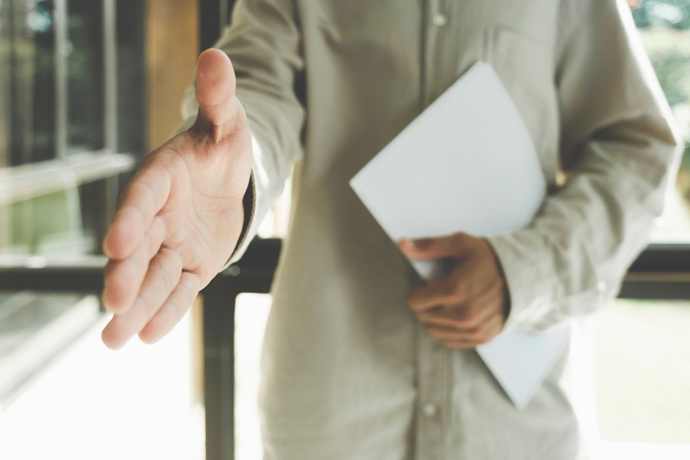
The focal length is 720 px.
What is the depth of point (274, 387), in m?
0.632
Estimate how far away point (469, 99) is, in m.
0.605
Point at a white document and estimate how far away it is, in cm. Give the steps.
Position in the image: (466, 197)
Edge pixels: (438, 98), (526, 401)
Size in the image = sqrt((526 - 438)^2 + (401 - 98)^2) = 316 px
Physical size: about 27.0 cm
Depth = focal length * physical size / size in the image = 720 * 27.0 / 316 = 61.5 cm
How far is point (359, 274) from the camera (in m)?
0.623
